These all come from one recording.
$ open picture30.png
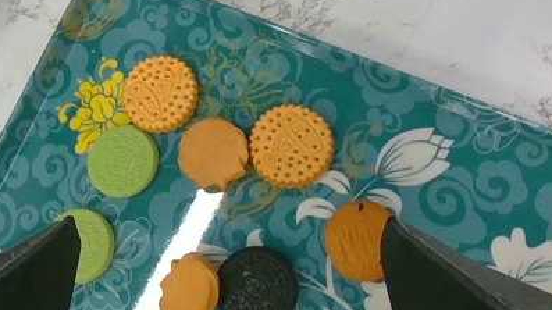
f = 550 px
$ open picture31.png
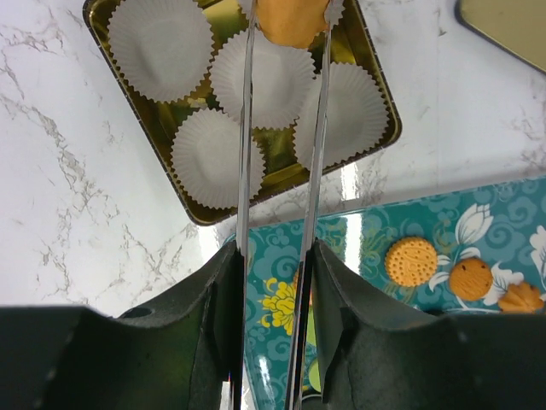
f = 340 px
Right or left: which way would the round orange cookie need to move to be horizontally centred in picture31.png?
left
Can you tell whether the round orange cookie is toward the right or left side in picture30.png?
left
